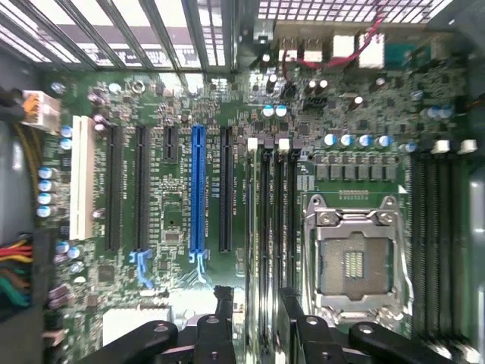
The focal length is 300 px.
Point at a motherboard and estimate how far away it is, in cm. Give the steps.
Position in the image: (256, 182)
Endpoints: (42, 220), (465, 208)
Size in the image = sqrt((465 - 42)^2 + (220 - 208)^2) = 423 px
Physical size: about 31.6 cm
Distance from the camera = focal length * physical size / size in the image = 300 * 31.6 / 423 = 22.4 cm
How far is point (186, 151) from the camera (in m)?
0.222
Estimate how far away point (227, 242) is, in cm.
21.8
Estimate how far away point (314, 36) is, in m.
0.205
